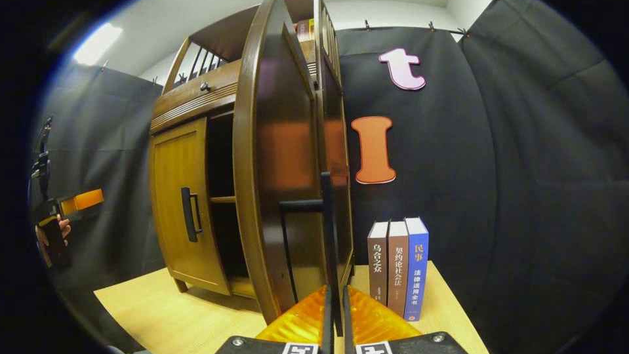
Input: Of the two, the point at (473, 178) and the point at (426, 255), which one is farther back?
Output: The point at (473, 178)
Input: What's the camera depth reading for the point at (444, 176) (centimetres)?
Output: 75 cm
Input: which one is more distant the point at (157, 181) or the point at (488, 254)
Output: The point at (488, 254)
Input: Give the depth of the point at (482, 233) relative to the camera. (Unit: centimetres)
Output: 68 cm
Input: Let me know the depth of the point at (428, 197). (Unit: centimetres)
Output: 77 cm
